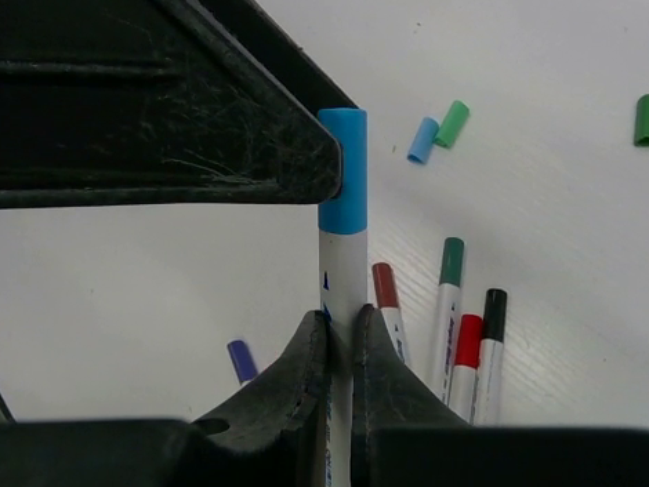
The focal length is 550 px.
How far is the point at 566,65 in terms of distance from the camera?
1.135ft

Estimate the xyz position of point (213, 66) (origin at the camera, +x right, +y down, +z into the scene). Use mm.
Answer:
(-20, -32, 101)

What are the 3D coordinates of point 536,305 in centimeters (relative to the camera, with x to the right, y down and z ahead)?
(12.0, 3.5, 30.0)

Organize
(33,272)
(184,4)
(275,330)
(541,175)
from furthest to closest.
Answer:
(33,272) → (275,330) → (541,175) → (184,4)

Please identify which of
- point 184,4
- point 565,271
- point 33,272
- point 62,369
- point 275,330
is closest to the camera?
point 184,4

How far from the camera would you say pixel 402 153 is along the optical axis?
37.3 centimetres

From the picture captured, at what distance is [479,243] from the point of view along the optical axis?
32.7cm

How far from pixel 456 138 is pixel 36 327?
359 millimetres

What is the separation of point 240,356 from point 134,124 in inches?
10.79

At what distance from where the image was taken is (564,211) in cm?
31.3

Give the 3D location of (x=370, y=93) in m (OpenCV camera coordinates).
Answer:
(0.034, -0.111, 0.402)

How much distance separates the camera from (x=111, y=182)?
0.105 metres

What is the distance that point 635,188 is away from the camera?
0.986ft

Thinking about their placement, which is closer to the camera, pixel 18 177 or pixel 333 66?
pixel 18 177

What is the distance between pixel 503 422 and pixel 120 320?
285mm

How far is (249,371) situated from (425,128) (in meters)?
0.198

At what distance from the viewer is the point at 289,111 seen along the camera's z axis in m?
0.103

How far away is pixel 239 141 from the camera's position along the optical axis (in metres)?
0.105

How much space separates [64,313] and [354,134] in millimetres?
386

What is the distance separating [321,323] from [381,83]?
0.307 m

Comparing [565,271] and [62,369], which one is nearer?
[565,271]

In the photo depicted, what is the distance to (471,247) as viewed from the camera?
1.076 ft

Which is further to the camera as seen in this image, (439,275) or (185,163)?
(439,275)
